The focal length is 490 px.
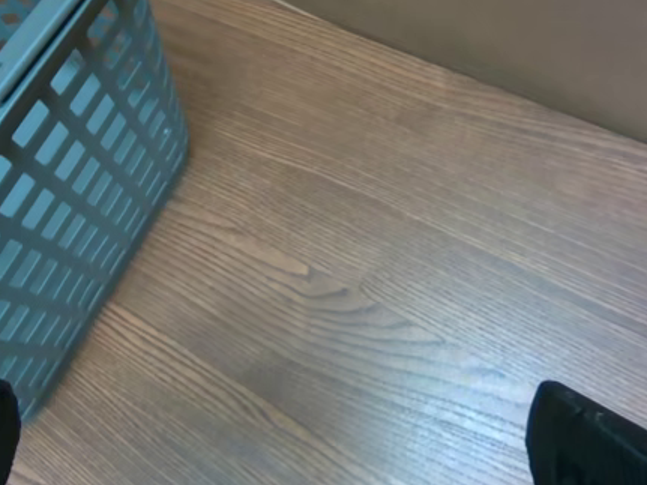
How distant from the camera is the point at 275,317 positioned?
0.450 m

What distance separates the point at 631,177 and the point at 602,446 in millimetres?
483

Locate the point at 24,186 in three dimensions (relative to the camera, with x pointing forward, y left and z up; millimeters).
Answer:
(260, 171, 32)

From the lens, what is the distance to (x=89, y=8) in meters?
0.231

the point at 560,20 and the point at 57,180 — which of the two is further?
the point at 560,20

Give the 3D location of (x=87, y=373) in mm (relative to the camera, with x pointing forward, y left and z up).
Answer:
(437, 222, -123)

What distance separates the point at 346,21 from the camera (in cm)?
55.7

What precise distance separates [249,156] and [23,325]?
27.1 cm

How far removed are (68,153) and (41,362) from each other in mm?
187

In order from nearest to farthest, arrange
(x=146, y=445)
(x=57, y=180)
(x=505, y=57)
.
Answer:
1. (x=57, y=180)
2. (x=146, y=445)
3. (x=505, y=57)

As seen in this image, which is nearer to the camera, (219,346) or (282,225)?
(219,346)

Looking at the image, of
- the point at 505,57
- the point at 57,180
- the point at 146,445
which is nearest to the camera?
the point at 57,180

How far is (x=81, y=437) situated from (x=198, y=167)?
0.283 meters

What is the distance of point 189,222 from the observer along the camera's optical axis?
0.481 meters

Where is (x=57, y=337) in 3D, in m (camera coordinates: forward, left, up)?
(0.374, 0.216, -0.077)

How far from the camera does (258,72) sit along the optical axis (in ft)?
1.758

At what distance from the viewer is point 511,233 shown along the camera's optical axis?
0.471 metres

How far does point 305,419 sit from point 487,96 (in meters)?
0.364

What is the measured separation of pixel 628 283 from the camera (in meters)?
0.454

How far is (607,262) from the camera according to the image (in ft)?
1.509

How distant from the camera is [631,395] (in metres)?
0.425

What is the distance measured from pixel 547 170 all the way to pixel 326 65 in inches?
9.74

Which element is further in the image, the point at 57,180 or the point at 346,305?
the point at 346,305
